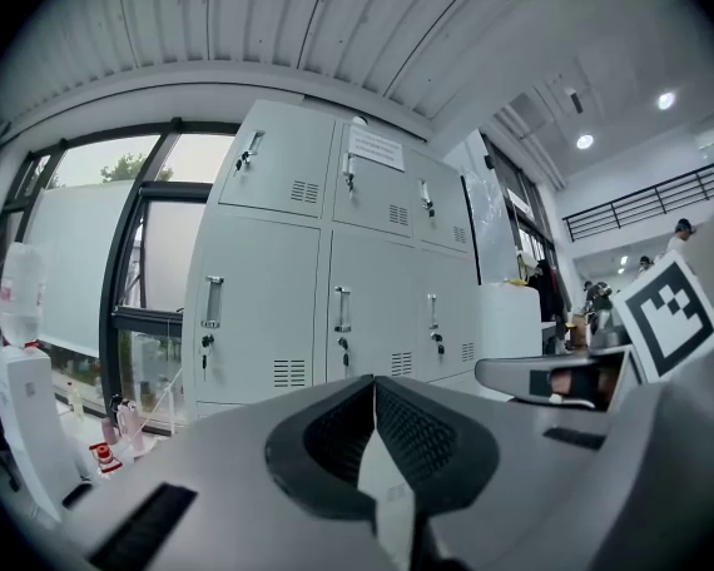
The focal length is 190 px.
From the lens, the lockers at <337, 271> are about 473 millimeters away.
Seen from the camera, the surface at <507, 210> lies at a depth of 2264 millimeters.
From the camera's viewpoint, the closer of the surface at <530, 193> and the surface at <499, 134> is the surface at <499, 134>.
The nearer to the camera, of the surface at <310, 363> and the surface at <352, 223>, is the surface at <310, 363>.
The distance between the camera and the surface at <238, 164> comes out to 387 millimeters.
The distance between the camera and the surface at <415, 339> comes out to 521 millimeters.
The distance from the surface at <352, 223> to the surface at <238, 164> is 338 millimeters.
